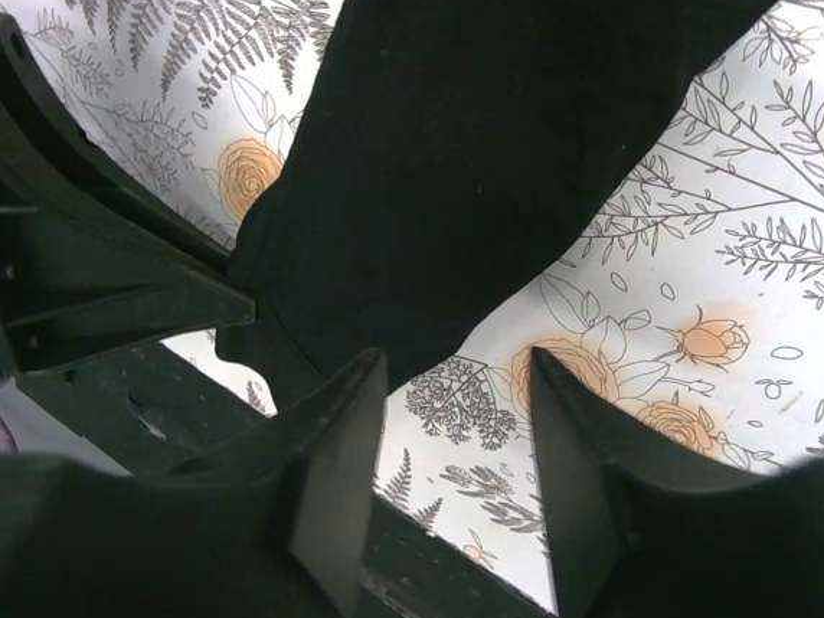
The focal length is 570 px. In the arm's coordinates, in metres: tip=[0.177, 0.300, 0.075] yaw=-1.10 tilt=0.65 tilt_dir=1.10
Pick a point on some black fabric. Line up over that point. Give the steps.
Black fabric: at (500, 77)
Going straight down, the gripper lands at: (525, 292)
Gap right in the picture ~ -0.006 m
Gap up in the picture ~ 0.069 m
Picture right, in the arm's axes = (cos(yaw), sin(yaw)) = (cos(-1.10), sin(-1.10)) = (0.454, -0.891)
Picture up, in the arm's axes = (-sin(yaw), cos(yaw)) = (0.891, 0.454)
Move = gap right * picture right + gap up * picture up = -0.006 * (0.454, -0.891) + 0.069 * (0.891, 0.454) = (0.059, 0.037) m
Goal = tip + move = (0.177, 0.300) + (0.059, 0.037) = (0.236, 0.337) m
Length of the move = sqrt(0.059**2 + 0.037**2) = 0.070 m
Lined up already (within 0.02 m)? 0.070 >= 0.02, so no
